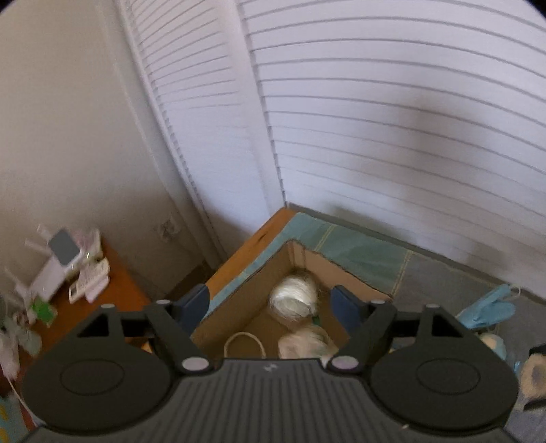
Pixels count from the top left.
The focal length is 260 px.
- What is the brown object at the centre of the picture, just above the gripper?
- An open cardboard box
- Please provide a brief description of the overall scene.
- The photo shows a work surface beside a white, horizontally ridged backdrop, with a brown container holding several pale items near the centre. Black gripper parts extend across the bottom, and white and green flower-like shapes appear on the left. A blue item and other small objects lie towards the right edge.
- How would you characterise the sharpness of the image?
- Somewhat soft and blurry
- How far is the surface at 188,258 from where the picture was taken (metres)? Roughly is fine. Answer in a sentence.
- From the lens, the surface at 188,258 is about 0.98 m away.
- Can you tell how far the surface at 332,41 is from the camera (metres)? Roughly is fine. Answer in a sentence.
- The depth of the surface at 332,41 is 0.22 m.
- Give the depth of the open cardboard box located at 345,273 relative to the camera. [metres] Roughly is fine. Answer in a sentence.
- The photo places the open cardboard box located at 345,273 at a depth of 0.24 m.
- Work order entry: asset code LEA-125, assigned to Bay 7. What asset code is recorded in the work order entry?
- LEA-125
